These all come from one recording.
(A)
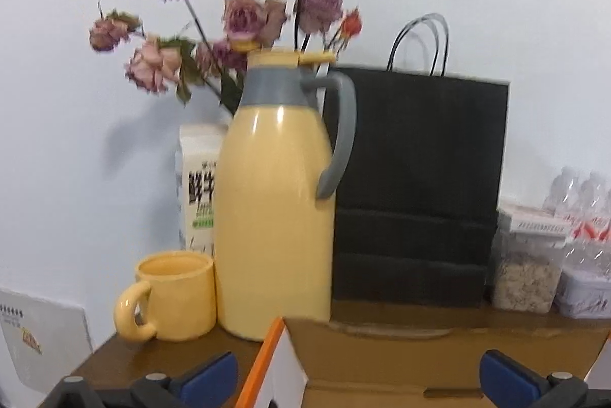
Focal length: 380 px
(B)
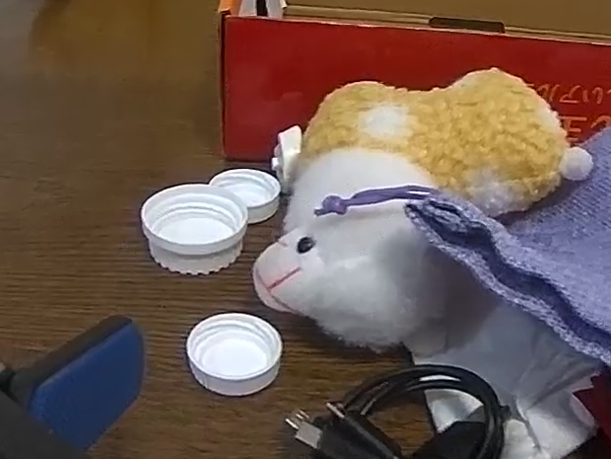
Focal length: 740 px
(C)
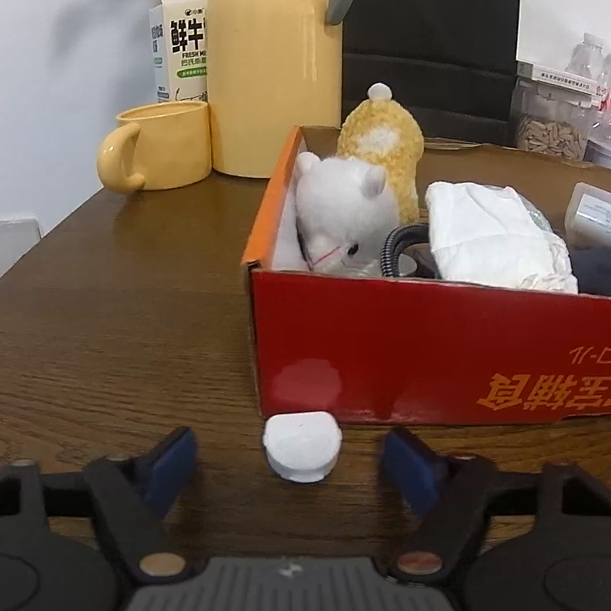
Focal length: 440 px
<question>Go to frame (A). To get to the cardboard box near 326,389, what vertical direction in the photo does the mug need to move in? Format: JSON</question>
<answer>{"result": "down"}</answer>
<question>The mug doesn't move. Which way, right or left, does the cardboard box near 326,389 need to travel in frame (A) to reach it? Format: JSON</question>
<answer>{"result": "left"}</answer>
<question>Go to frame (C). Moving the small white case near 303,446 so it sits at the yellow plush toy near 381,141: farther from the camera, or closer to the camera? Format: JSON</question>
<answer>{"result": "farther"}</answer>
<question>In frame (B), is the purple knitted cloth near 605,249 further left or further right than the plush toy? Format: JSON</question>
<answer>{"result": "right"}</answer>
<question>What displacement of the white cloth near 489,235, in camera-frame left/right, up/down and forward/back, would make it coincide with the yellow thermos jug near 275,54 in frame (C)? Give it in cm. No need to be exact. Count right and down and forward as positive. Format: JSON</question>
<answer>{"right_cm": -12, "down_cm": -20, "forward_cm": 14}</answer>
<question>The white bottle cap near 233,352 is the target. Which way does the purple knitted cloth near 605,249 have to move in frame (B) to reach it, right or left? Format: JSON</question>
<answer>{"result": "left"}</answer>
